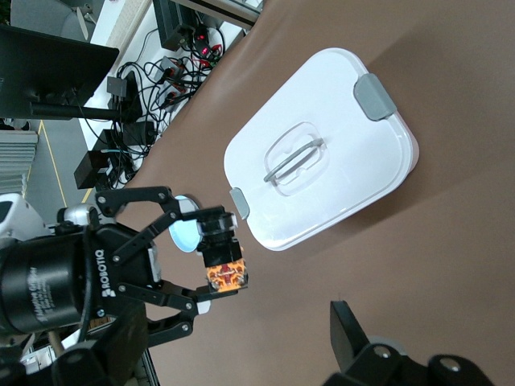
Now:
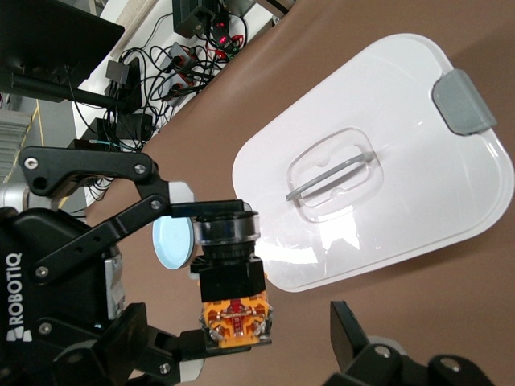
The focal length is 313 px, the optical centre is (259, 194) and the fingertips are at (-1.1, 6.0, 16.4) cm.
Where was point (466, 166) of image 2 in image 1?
[380, 143]
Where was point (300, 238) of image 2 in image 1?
[279, 209]
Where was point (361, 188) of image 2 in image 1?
[316, 166]
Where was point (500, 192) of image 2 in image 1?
[401, 159]
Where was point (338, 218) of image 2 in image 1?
[303, 190]
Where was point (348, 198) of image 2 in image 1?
[308, 175]
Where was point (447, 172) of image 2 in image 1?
[369, 148]
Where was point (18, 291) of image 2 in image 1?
[104, 270]
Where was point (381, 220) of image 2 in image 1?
[331, 188]
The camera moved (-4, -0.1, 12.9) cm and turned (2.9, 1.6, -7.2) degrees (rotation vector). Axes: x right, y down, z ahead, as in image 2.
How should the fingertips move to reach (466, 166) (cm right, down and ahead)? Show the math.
In image 1: (380, 143)
Lens distortion: small
Corrected for the turn = (380, 143) rotated by (-2.9, -1.6, 7.2) degrees = (374, 174)
Disparity in x = 374 - 466 = -92 px
Pixels from centre = 374 - 259 = 115 px
Depth = (focal length · move right - pixels from centre · move ahead) / disparity = (313 · (-4) - 115 · 12.9) / (-92) = (-1252 - 1483.5) / (-92) = -2735.5 / (-92) = 29.7 cm
Right of the camera ≈ 19.9 cm
Down from the camera ≈ -2.7 cm
Offset = (right, down, depth) - fingertips = (19.9, -2.7, 29.7) - (-1.1, 6.0, 16.4) = (21.0, -8.7, 13.3) cm
If I closed now, would that point be between the fingertips? no
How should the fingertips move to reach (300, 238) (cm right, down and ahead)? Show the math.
In image 1: (279, 209)
Lens distortion: small
Corrected for the turn = (279, 209) rotated by (-2.9, -1.6, 7.2) degrees = (267, 227)
Disparity in x = 267 - 300 = -33 px
Pixels from centre = 267 - 259 = 8 px
Depth = (focal length · move right - pixels from centre · move ahead) / disparity = (313 · (-4) - 8 · 12.9) / (-33) = (-1252 - 103.2) / (-33) = -1355.2 / (-33) = 41.1 cm
Right of the camera = (x - centre x) · depth / focal length = (300 - 259) · 41.1 / 313 = 5.4 cm
Down from the camera = (y - centre y) · depth / focal length = (238 - 194) · 41.1 / 313 = 5.8 cm
Offset = (right, down, depth) - fingertips = (5.4, 5.8, 41.1) - (-1.1, 6.0, 16.4) = (6.5, -0.2, 24.7) cm
If I closed now, would that point be between the fingertips? no
